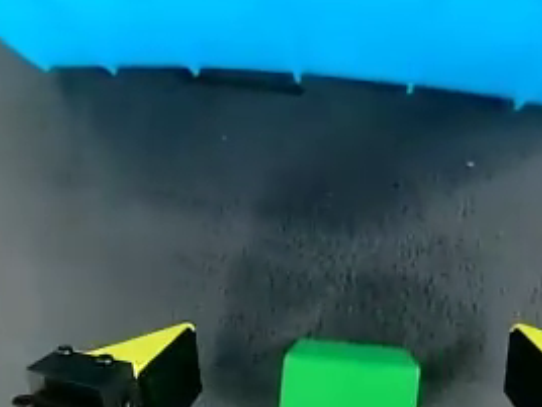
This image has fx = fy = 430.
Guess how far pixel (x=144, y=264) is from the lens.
13.2cm
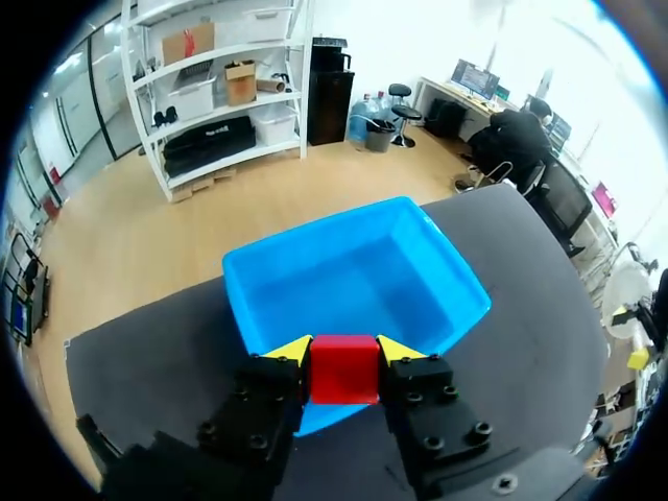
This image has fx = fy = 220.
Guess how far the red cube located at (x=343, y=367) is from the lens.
9.5cm
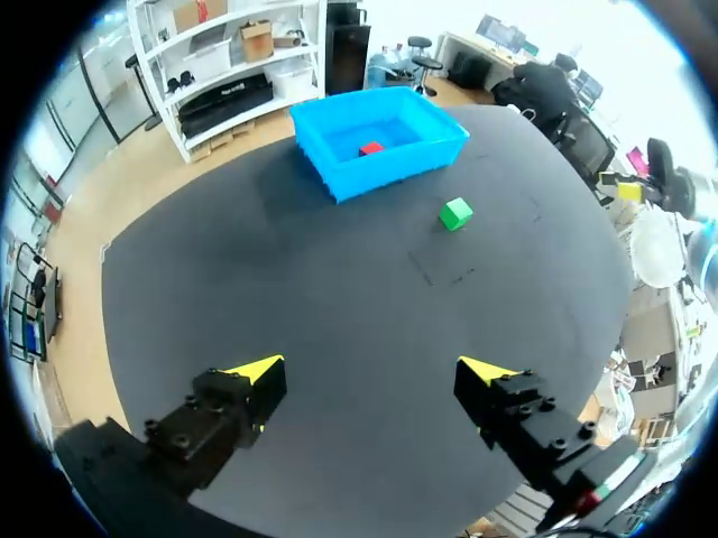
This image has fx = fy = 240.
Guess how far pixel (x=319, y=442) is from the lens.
19.7cm
